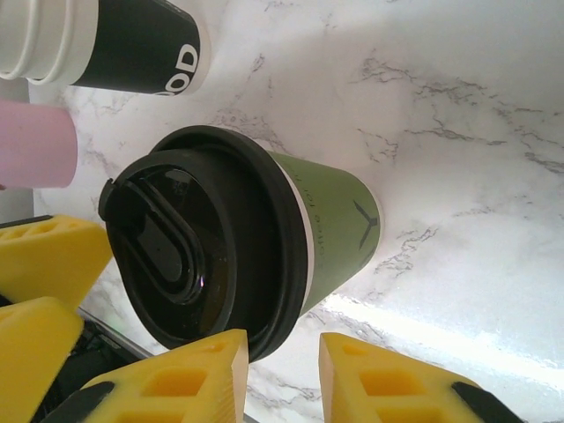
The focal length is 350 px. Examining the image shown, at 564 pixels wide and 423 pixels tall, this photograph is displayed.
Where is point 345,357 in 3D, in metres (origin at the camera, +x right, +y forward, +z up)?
(0.014, 0.074, -0.031)

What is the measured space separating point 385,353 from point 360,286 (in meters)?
0.138

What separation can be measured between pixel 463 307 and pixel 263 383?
6.46 inches

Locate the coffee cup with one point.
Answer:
(330, 238)

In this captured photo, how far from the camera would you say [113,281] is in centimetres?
40.1

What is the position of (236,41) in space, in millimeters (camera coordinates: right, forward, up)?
(-34, 257, 128)

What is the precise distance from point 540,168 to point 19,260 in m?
0.232

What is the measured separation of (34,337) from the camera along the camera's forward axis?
0.097 metres

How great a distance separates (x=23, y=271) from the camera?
0.151 metres

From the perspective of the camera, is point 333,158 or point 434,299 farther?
point 333,158

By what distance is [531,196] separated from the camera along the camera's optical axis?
0.156 metres

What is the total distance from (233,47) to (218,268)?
0.684 ft

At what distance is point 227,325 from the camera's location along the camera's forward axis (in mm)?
101

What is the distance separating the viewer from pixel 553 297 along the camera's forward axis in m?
0.154

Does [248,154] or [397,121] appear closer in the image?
[248,154]

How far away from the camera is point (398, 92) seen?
188mm

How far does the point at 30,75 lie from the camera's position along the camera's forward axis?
0.660ft

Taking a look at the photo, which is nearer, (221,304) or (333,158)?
(221,304)
